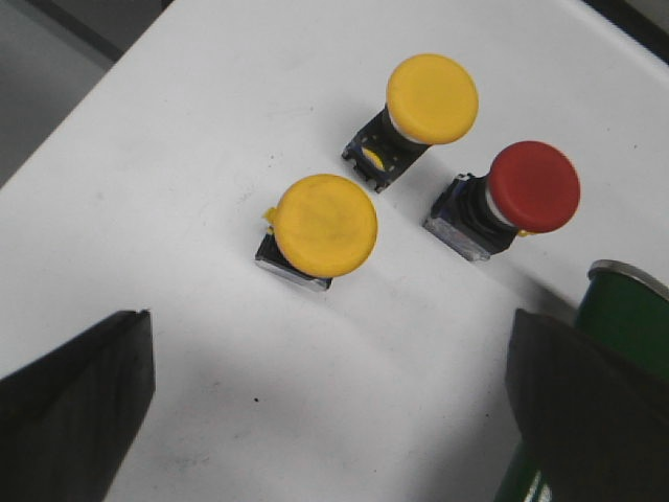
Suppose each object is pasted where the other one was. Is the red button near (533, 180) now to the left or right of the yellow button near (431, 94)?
left
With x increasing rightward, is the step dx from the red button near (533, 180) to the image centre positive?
no
